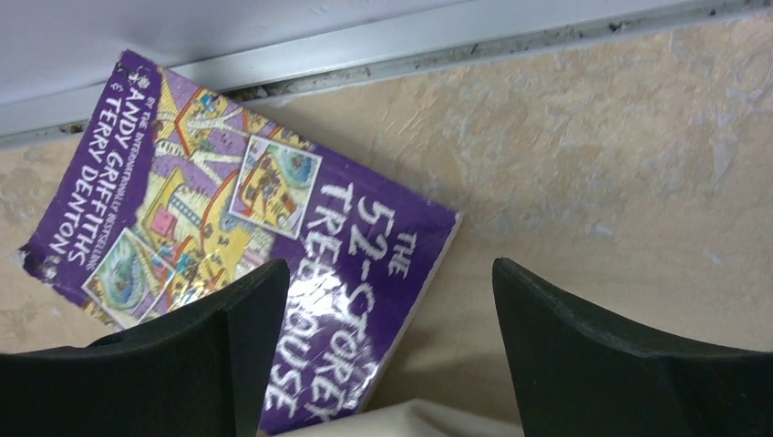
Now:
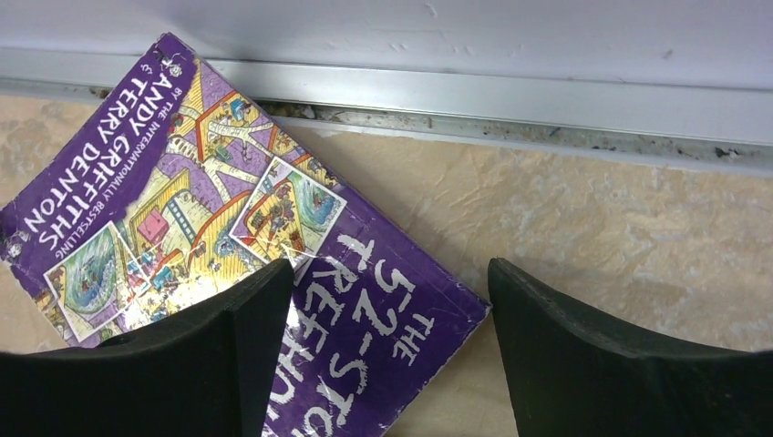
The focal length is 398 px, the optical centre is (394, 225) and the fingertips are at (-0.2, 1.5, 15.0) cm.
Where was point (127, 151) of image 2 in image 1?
[121, 164]
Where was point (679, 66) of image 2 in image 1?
out of view
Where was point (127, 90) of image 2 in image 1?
[105, 111]
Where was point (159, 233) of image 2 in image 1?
[169, 227]
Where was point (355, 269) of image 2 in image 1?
[342, 211]
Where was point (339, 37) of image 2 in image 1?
[268, 16]
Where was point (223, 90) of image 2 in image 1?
[191, 89]
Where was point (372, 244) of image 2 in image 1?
[351, 186]
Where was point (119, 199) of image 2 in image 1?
[127, 207]
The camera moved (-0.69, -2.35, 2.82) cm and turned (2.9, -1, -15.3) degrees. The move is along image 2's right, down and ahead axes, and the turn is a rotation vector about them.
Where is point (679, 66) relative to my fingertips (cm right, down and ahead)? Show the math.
Same point in image 1: out of view, so can't triangulate
Depth ≈ 14.5 cm
Right of the camera ≈ 10.6 cm
Down from the camera ≈ -5.9 cm
Offset = (right, down, depth) - fingertips = (10.6, -5.9, 14.5) - (-0.2, 1.5, 15.0) = (10.8, -7.4, -0.5) cm
Between the fingers? no
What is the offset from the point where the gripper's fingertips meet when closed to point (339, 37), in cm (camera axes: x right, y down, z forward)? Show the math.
Same point in image 1: (268, 16)
Lens distortion: small, but there's too little parallax to triangulate reliably
Depth ≈ 17.6 cm
Right of the camera = (x - centre x) × depth / focal length = (339 - 394) × 17.6 / 398 = -2.4 cm
Down from the camera = (y - centre y) × depth / focal length = (37 - 225) × 17.6 / 398 = -8.3 cm
Offset = (right, down, depth) - fingertips = (-2.4, -8.3, 17.6) - (-0.2, 1.5, 15.0) = (-2.2, -9.8, 2.6) cm
Between the fingers? no
